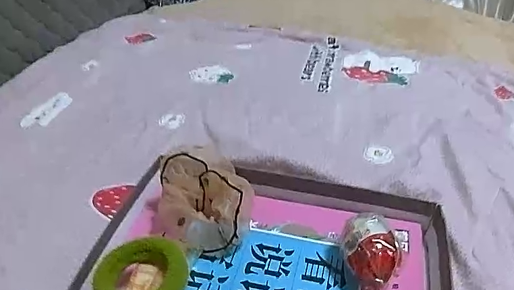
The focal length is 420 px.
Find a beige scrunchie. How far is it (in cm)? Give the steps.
Position in the image: (203, 194)
Endpoints: (158, 196), (252, 207)
Apparent size = √((252 − 158)² + (207 − 196)²) = 95 px
Physical size ≈ 8.9 cm
Depth = focal length × physical size / apparent size = 420 × 8.9 / 95 = 39.3 cm
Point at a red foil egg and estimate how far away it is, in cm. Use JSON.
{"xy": [373, 257], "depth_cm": 32.9}
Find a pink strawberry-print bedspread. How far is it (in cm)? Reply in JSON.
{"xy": [439, 101], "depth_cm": 63.4}
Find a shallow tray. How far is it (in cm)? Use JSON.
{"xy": [442, 263], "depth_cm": 36.1}
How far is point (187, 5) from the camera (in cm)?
102.9
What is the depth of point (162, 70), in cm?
63.6
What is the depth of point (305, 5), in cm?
106.8
